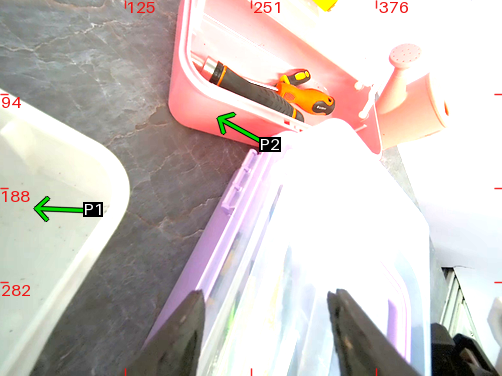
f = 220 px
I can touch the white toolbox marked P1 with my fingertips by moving 140 millimetres to the left, 13 millimetres up and 50 millimetres forward.
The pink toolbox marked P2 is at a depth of 184 millimetres.
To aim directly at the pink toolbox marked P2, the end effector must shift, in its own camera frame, up.
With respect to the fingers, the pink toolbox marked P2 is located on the left.
